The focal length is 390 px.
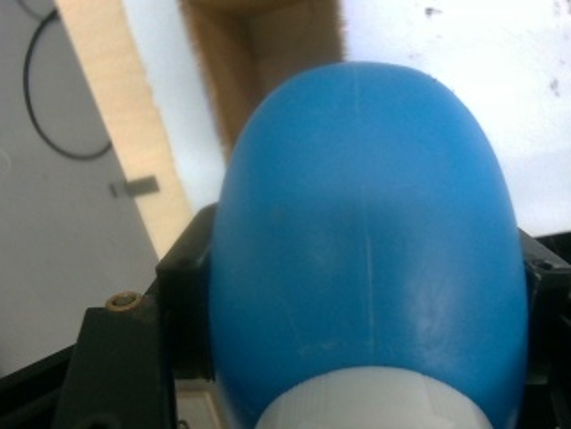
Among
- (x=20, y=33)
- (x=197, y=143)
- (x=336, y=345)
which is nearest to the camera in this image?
(x=336, y=345)

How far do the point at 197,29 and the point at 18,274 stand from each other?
59.05 inches

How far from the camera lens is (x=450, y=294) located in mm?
63

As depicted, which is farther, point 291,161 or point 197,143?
point 197,143

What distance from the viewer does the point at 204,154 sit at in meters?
0.459

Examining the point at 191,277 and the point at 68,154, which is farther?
the point at 68,154

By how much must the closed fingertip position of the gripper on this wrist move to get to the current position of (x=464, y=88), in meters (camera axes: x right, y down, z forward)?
(0.167, -0.136, 0.271)

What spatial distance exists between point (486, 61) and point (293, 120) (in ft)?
1.246

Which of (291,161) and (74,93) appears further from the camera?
(74,93)

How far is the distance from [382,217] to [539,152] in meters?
0.418

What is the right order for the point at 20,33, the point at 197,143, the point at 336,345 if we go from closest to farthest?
1. the point at 336,345
2. the point at 197,143
3. the point at 20,33

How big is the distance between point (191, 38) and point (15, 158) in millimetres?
1275

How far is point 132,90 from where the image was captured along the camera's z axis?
456 millimetres

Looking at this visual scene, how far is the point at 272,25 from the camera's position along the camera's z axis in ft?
1.290

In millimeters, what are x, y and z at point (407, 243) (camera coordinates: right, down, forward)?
(21, 5, 65)

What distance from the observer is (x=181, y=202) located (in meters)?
0.500

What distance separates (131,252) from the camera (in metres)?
1.319

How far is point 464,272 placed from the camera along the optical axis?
64mm

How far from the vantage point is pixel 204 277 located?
0.250 feet

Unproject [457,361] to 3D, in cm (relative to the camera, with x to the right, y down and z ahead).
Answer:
(2.8, 2.4, 6.1)

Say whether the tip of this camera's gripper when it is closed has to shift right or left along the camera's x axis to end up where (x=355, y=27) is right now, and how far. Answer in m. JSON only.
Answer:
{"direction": "right", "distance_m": 0.055}

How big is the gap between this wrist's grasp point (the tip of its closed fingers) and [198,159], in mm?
376

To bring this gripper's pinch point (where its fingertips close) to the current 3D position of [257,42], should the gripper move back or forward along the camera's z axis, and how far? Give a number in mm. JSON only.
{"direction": "forward", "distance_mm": 287}

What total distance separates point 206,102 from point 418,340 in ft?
1.369

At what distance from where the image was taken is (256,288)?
69 millimetres

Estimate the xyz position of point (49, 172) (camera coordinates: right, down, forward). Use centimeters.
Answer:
(-74.3, -13.2, 125.7)
